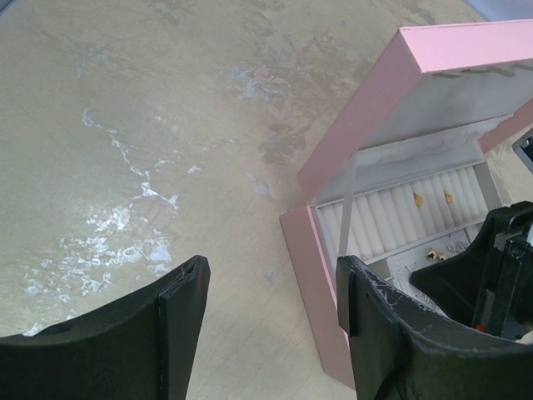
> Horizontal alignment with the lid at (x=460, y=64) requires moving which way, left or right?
Right
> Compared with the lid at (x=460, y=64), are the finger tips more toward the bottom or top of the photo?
Bottom
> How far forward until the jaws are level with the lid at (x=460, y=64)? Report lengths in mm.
87 mm
